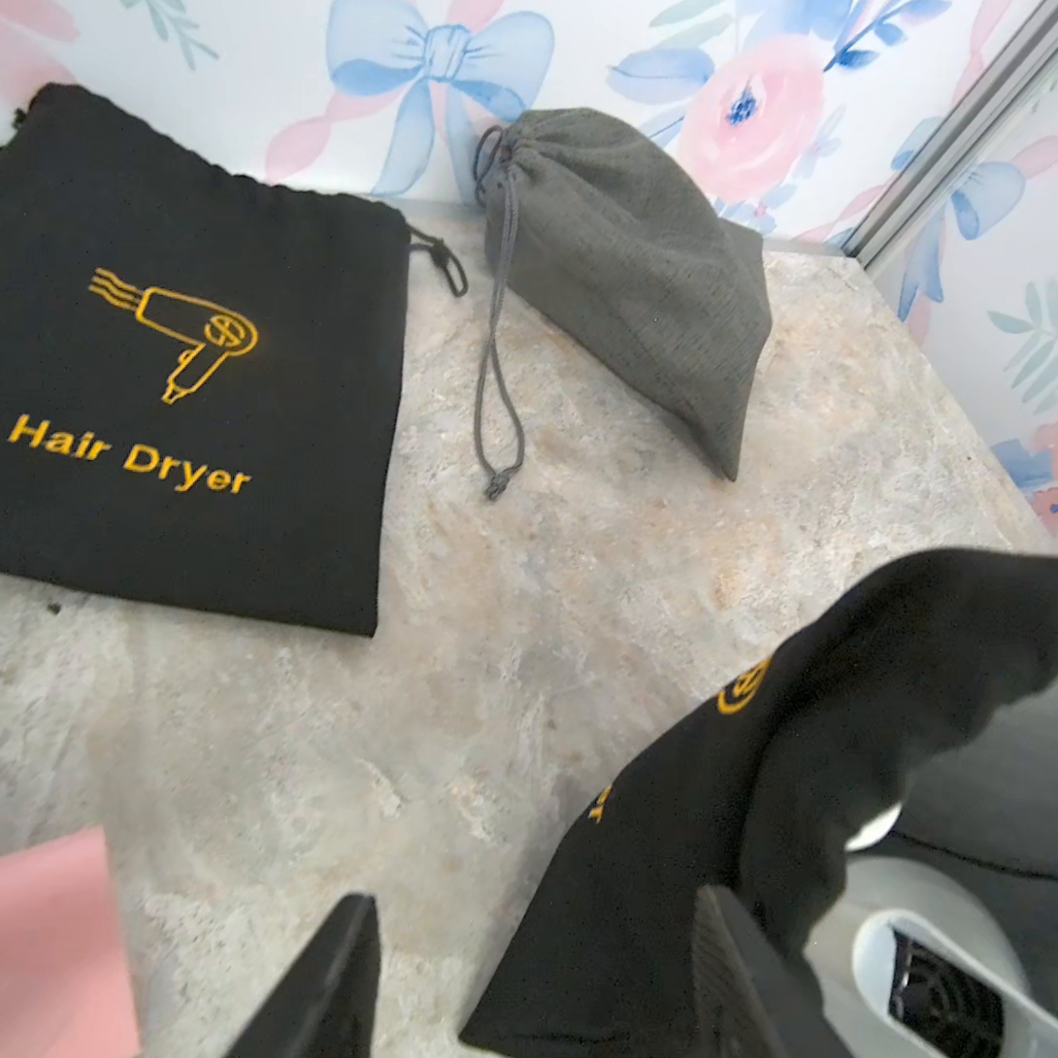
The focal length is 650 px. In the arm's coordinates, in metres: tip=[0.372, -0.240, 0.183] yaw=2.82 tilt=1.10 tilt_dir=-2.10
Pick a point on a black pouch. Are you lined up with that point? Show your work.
Black pouch: at (103, 408)
Going straight down, the gripper lands at: (363, 971)
Error right in the picture ~ -0.139 m
Error up in the picture ~ 0.191 m
Picture right, in the arm's axes = (cos(yaw), sin(yaw)) = (cos(2.82), sin(2.82)) = (-0.949, 0.316)
Picture up, in the arm's axes = (-sin(yaw), cos(yaw)) = (-0.316, -0.949)
Move = error right * picture right + error up * picture up = -0.139 * (-0.949, 0.316) + 0.191 * (-0.316, -0.949) = (0.072, -0.225) m
New position = tip + move = (0.372, -0.240) + (0.072, -0.225) = (0.444, -0.465) m
Length of the move = sqrt(0.072**2 + (-0.225)**2) = 0.236 m
Lined up (within 0.02 m)? 0.236 >= 0.02, so no
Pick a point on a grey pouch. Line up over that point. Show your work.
Grey pouch: at (614, 247)
Going straight down, the gripper lands at: (363, 971)
Error right in the picture ~ 0.076 m
Error up in the picture ~ 0.312 m
Picture right, in the arm's axes = (cos(yaw), sin(yaw)) = (cos(2.82), sin(2.82)) = (-0.949, 0.316)
Picture up, in the arm's axes = (-sin(yaw), cos(yaw)) = (-0.316, -0.949)
Move = error right * picture right + error up * picture up = 0.076 * (-0.949, 0.316) + 0.312 * (-0.316, -0.949) = (-0.171, -0.272) m
New position = tip + move = (0.372, -0.240) + (-0.171, -0.272) = (0.201, -0.512) m
Length of the move = sqrt((-0.171)**2 + (-0.272)**2) = 0.321 m
Lined up before the move (within 0.02 m)? 0.321 >= 0.02, so no
